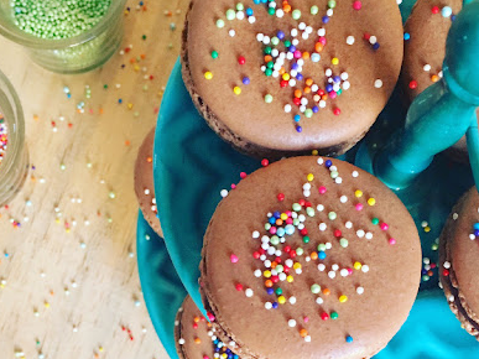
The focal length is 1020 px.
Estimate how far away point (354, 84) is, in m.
0.26
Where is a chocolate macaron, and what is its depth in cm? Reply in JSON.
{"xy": [292, 46], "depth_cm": 25.5}
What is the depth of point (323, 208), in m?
0.26
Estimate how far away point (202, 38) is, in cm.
25.9
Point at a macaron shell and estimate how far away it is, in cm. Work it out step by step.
Location: (342, 297)
Edge pixels: (238, 349), (386, 188)
Apparent span = √((386 − 238)² + (349 − 188)²) = 219 px
Real span ≈ 5.6 cm
Distance = focal length × real span ÷ apparent span = 1020 × 5.6 ÷ 219 = 26.1 cm
